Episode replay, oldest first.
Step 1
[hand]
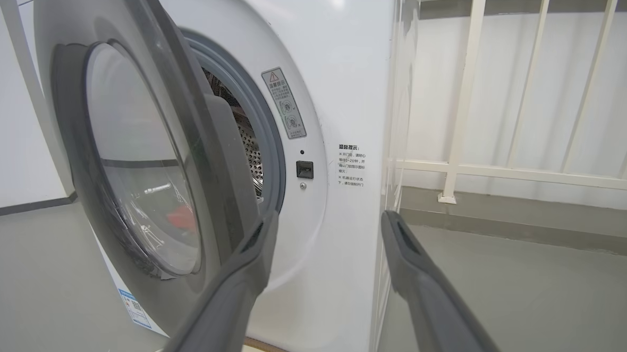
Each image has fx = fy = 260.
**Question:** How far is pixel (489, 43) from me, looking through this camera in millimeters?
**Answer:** 1038 mm

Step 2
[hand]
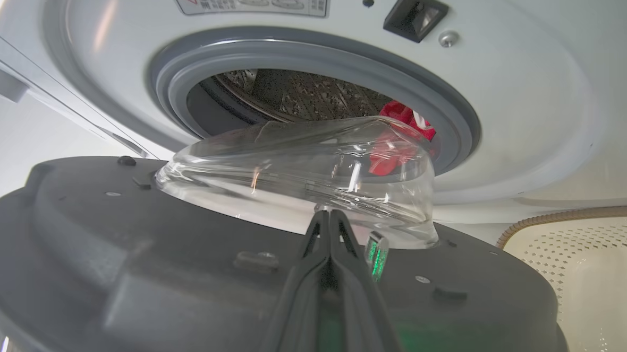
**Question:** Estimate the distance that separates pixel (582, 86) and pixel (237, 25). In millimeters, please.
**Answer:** 197 mm

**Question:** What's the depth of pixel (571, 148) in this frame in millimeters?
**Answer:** 191 mm

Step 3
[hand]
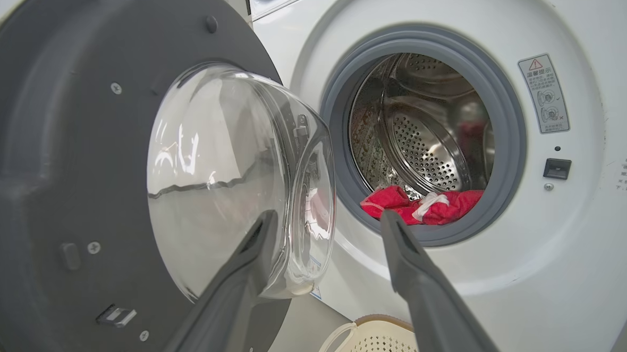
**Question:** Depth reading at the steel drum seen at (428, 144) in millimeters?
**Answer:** 746 mm

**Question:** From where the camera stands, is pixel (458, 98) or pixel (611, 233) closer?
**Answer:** pixel (611, 233)

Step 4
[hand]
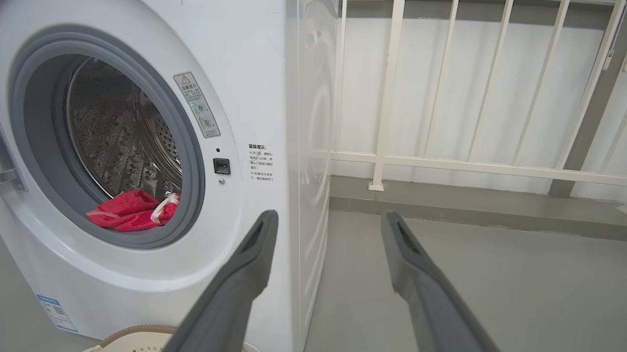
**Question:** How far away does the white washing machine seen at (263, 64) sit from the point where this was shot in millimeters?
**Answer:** 288 mm

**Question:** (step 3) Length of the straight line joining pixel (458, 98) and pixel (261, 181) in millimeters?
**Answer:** 595 mm

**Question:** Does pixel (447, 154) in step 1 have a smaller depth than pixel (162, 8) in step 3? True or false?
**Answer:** false

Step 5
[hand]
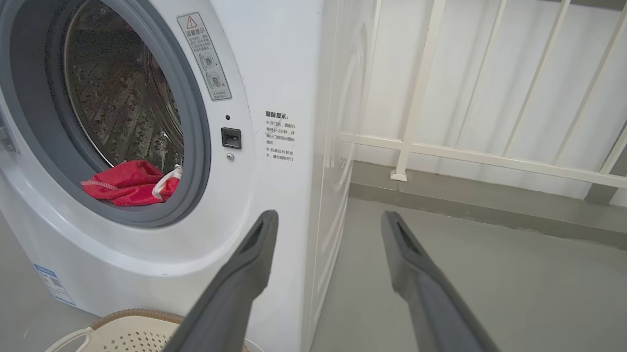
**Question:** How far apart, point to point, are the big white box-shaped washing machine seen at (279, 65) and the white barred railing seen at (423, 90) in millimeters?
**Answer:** 959 mm

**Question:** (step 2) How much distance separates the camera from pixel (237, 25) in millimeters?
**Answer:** 155 mm

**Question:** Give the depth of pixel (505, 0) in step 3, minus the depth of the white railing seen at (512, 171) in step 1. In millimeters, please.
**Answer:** -773 mm

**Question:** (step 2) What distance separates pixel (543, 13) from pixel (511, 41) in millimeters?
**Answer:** 18 mm

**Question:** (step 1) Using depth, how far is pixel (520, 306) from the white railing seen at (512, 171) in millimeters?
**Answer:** 587 mm

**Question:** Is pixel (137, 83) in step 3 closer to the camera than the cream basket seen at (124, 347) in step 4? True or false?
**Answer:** true

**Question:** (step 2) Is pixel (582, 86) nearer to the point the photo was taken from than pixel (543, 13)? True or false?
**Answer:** false

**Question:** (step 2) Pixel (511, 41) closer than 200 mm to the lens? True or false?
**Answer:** true

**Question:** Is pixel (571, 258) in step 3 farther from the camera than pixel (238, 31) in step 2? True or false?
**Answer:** true

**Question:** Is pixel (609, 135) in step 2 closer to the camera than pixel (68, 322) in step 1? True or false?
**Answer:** true

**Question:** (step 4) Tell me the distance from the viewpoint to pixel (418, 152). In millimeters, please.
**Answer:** 1300 mm

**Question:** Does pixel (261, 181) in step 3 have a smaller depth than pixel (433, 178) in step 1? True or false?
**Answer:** true

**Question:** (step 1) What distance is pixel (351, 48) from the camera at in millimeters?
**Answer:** 251 mm

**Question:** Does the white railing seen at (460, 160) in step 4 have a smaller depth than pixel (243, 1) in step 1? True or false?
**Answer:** false

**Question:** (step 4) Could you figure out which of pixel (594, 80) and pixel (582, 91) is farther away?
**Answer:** pixel (582, 91)

